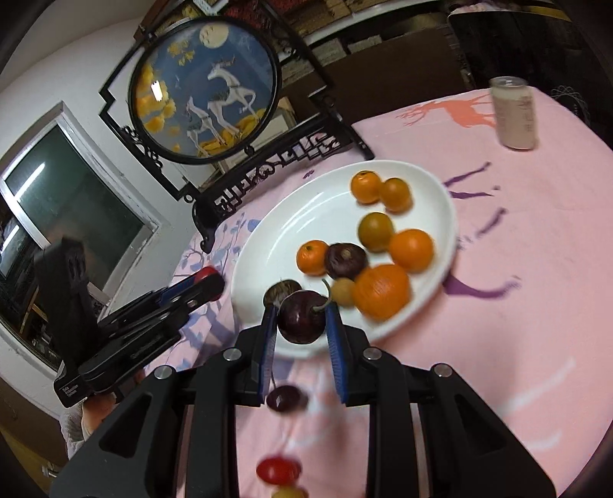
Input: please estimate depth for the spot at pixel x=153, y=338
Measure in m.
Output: 0.118 m.
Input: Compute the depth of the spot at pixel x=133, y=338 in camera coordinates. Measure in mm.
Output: 111 mm.
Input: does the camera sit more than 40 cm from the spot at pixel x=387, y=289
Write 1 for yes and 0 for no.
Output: 0
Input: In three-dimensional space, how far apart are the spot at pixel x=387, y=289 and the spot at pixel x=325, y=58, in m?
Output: 1.133 m.
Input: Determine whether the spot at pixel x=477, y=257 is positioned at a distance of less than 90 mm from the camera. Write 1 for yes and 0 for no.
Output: 0
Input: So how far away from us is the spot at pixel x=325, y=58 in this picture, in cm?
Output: 82.2 cm.
